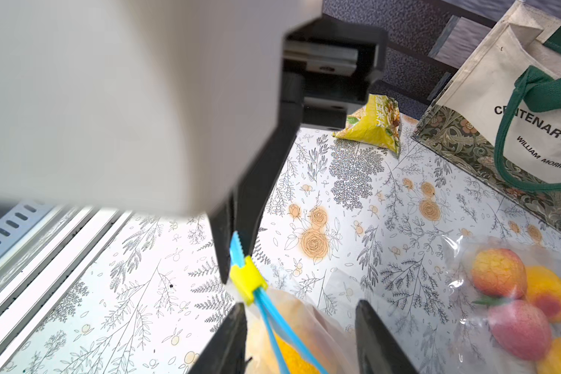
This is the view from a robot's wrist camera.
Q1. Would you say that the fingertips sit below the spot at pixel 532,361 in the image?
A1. No.

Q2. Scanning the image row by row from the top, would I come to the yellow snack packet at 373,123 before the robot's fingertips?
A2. Yes.

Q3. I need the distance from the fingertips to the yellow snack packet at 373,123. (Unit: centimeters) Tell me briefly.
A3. 41.3 centimeters.

